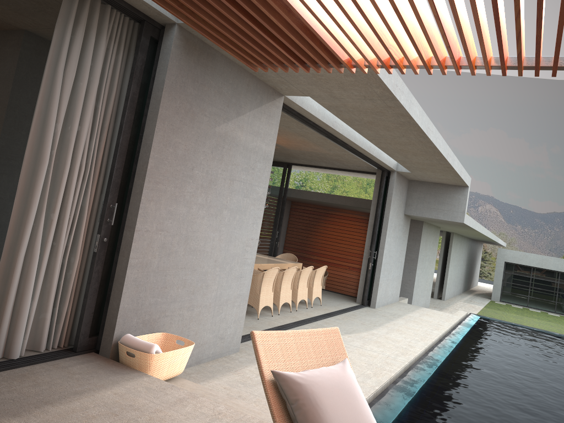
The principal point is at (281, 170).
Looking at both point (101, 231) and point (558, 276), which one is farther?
point (558, 276)

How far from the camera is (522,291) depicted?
25231 millimetres

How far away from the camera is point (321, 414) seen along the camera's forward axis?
7.45 feet

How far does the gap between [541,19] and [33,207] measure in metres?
3.70

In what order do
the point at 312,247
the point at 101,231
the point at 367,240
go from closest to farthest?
the point at 101,231
the point at 367,240
the point at 312,247

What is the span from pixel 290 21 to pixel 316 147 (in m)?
6.79

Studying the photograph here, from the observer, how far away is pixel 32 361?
12.2ft

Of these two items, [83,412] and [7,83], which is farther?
[7,83]

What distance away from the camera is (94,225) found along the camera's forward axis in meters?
4.29

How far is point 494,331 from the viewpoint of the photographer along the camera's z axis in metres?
11.1

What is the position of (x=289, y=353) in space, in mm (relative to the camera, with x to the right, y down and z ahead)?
(42, 967, 2568)

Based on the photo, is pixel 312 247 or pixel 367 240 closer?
pixel 367 240

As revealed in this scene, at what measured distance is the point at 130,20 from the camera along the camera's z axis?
4510mm

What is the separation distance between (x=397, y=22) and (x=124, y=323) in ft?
10.8

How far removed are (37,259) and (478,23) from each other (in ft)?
11.7

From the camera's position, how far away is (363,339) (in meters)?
7.93

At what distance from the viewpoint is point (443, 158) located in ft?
29.0

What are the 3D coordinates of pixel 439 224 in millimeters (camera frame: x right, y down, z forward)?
(5013, 1709, 15462)

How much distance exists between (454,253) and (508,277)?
552 centimetres

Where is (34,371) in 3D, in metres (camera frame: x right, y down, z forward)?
(-1.81, 1.47, 3.57)

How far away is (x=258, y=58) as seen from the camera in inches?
171

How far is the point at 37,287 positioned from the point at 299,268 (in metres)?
7.45

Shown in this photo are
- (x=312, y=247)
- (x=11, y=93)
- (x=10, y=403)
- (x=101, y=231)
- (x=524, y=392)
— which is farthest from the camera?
(x=312, y=247)
